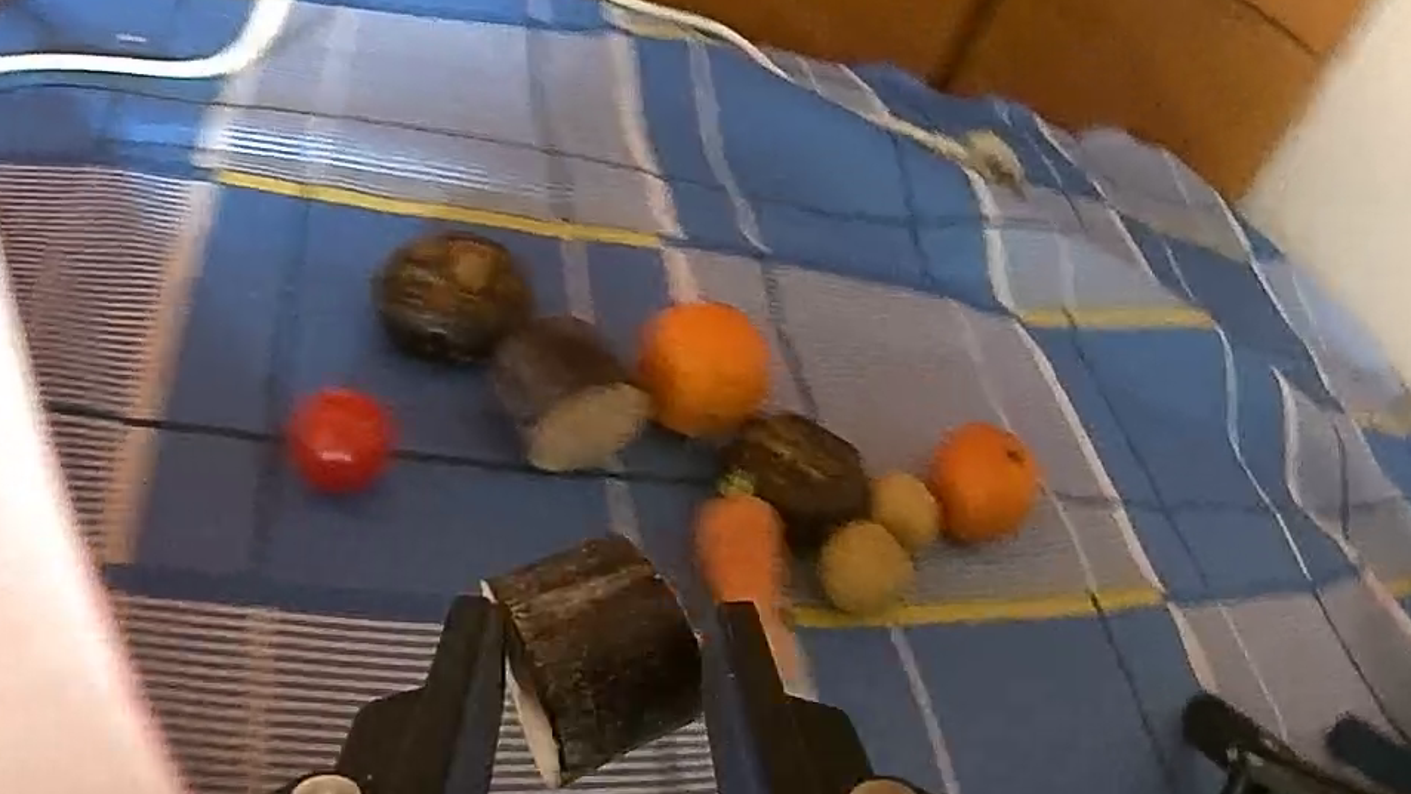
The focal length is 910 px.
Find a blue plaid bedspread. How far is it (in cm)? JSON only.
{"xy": [1051, 302], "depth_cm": 40.1}
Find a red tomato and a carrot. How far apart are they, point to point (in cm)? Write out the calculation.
Red tomato: pixel (341, 439), depth ≈ 21.3 cm
Carrot: pixel (743, 547), depth ≈ 23.2 cm
Offset across the image ≈ 10.4 cm
Depth offset = 23.2 - 21.3 = 1.9 cm
Total distance = sqrt(offset across the image^2 + depth offset^2) = sqrt(10.4^2 + 1.9^2) = 10.6 cm
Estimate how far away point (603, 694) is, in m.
0.12
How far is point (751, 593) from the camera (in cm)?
22.7
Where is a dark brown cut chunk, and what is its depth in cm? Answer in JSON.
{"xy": [607, 665], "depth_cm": 12.1}
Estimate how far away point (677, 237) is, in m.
0.35
